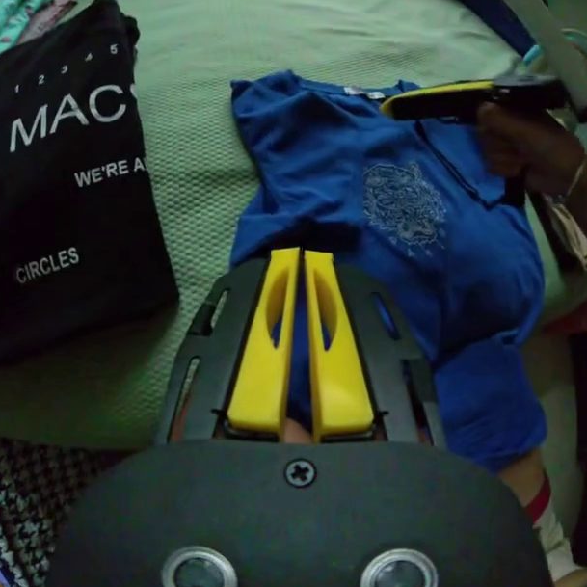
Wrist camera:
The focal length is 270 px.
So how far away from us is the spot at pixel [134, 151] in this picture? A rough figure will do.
266 millimetres

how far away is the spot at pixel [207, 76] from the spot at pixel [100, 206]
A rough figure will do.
338 millimetres

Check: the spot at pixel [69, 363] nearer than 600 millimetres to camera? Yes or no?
Yes

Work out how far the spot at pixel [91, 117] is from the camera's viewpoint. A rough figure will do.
226 millimetres

